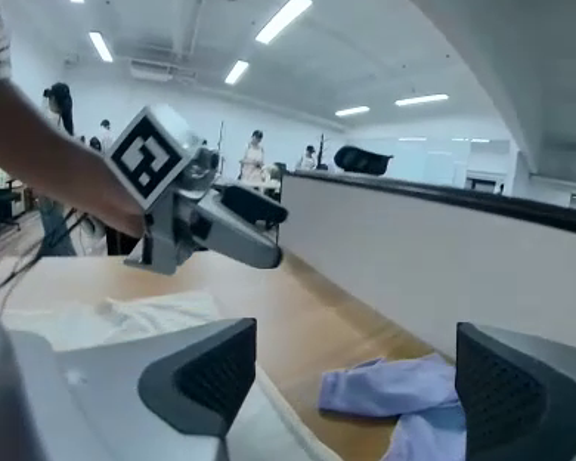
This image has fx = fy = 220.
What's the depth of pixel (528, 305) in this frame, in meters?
0.167 meters
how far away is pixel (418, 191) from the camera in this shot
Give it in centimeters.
31.5 centimeters
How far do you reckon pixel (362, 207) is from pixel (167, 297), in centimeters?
41.2 centimeters
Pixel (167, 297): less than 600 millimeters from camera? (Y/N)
Y
